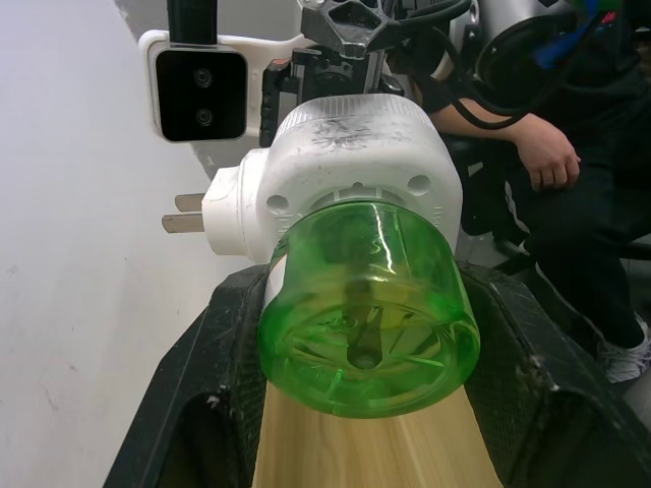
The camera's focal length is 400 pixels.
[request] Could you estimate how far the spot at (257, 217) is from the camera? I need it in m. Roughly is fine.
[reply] about 0.11m
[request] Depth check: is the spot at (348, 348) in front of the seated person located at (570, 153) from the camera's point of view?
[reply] yes
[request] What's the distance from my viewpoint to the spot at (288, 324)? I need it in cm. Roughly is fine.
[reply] about 7cm
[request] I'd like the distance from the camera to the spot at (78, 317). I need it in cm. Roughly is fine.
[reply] about 31cm
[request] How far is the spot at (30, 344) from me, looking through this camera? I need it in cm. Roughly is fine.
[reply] about 26cm
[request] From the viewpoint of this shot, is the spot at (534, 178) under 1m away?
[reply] yes
